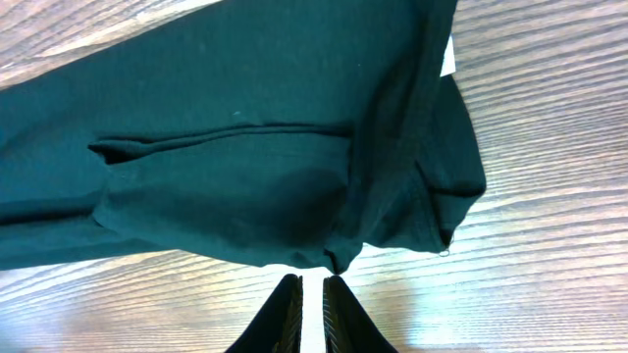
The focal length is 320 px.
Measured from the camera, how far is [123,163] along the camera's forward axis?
23.1cm

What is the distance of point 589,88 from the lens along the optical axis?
6.50 inches

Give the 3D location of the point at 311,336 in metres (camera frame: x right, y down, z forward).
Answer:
(0.000, 0.158, 0.309)

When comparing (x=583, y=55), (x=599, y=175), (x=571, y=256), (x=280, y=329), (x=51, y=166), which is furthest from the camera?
(x=51, y=166)

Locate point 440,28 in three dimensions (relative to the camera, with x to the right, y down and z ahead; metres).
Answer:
(0.066, -0.075, 0.161)

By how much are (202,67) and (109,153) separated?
10.3cm

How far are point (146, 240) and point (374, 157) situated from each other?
20.1cm

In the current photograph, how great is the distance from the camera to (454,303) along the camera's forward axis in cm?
25.8

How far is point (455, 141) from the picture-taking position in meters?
0.190

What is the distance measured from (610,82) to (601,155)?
0.043 m

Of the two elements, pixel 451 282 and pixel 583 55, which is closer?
pixel 583 55

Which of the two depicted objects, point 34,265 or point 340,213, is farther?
point 34,265

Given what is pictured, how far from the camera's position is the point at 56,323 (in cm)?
38.5

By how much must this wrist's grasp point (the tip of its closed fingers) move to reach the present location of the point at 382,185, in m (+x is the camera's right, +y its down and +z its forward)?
(0.046, -0.028, 0.110)

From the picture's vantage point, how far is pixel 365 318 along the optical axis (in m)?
0.066

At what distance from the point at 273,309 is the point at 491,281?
9.04 inches

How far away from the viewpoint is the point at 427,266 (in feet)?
0.797

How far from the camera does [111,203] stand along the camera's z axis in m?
0.248

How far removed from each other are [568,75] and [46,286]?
0.496 meters

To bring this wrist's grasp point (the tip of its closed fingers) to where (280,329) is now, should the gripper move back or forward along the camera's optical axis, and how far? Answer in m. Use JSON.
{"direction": "back", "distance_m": 0.032}

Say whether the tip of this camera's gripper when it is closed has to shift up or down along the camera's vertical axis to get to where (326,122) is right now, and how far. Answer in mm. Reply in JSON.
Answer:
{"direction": "up", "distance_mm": 68}

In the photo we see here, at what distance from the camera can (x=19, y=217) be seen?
11.02 inches

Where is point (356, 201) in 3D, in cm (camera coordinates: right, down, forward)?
(3.1, 1.8, 21.8)

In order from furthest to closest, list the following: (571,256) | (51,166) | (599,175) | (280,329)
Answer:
(51,166)
(571,256)
(599,175)
(280,329)

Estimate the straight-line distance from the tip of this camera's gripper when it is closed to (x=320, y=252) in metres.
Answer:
0.152

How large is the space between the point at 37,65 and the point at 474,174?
29.5 centimetres

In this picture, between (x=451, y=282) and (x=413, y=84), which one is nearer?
(x=413, y=84)
